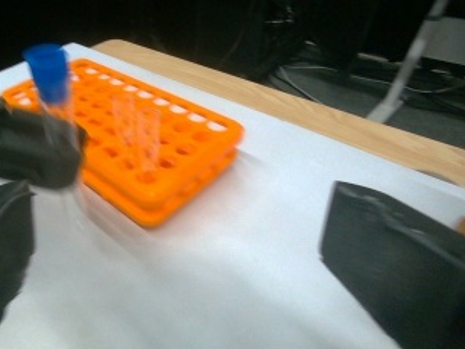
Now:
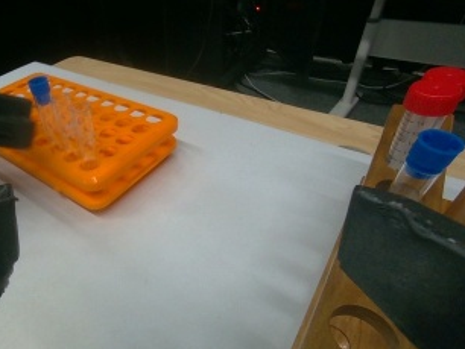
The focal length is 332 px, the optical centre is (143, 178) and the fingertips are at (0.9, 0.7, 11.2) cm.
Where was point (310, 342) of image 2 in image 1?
out of view
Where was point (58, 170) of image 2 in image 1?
[109, 177]
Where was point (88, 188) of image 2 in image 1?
[145, 204]
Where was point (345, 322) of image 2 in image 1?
out of view
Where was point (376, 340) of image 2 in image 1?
out of view
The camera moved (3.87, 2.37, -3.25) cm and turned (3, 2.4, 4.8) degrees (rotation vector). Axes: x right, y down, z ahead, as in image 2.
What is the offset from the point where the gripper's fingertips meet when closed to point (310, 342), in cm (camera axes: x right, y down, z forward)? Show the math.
Match in image 1: out of view, so can't triangulate
Depth ≈ 12.2 cm
Right of the camera = (x − centre x) × depth / focal length = (310 − 143) × 12.2 / 332 = 6.1 cm
Down from the camera = (y − centre y) × depth / focal length = (342 − 178) × 12.2 / 332 = 6.0 cm
From the fingertips = (right, down, depth) − fingertips = (6.1, 6.0, 12.2) − (0.9, 0.7, 11.2) = (5.2, 5.3, 1.0) cm
Would closing now pinch that exact spot? no
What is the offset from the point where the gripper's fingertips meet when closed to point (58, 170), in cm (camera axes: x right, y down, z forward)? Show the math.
Match in image 1: (109, 177)
Lens distortion: small
Without the rotation = (109, 177) rotated by (-3, -2.4, -4.8) degrees = (96, 198)
Disparity in x = 96 − 58 = 38 px
Pixels from centre = 96 − 143 = -47 px
Depth = (focal length × move right − pixels from centre × move ahead) / disparity = (332 × 3.87 − (-47) × (-3.25)) / 38 = (1284.84 − 152.75) / 38 = 1132.09 / 38 = 29.8 cm
Right of the camera = (x − centre x) × depth / focal length = (58 − 143) × 29.8 / 332 = -7.6 cm
Down from the camera = (y − centre y) × depth / focal length = (170 − 178) × 29.8 / 332 = -0.7 cm
From the fingertips = (right, down, depth) − fingertips = (-7.6, -0.7, 29.8) − (0.9, 0.7, 11.2) = (-8.5, -1.4, 18.6) cm
Would closing now pinch that exact spot? no
